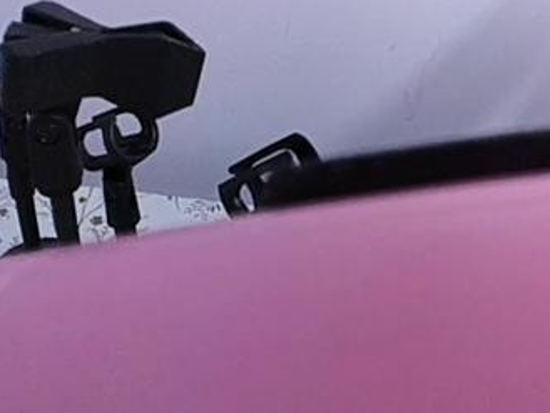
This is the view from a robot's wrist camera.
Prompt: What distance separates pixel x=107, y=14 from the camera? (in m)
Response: Approximately 0.568 m.

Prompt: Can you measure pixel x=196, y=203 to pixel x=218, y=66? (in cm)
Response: Somewhere around 15.1 cm.

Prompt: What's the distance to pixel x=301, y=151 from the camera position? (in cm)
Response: Roughly 29.8 cm from the viewpoint.

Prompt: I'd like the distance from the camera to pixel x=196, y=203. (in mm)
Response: The depth is 629 mm.

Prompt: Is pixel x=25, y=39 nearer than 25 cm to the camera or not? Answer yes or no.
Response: yes

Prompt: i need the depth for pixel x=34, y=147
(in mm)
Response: 221 mm.

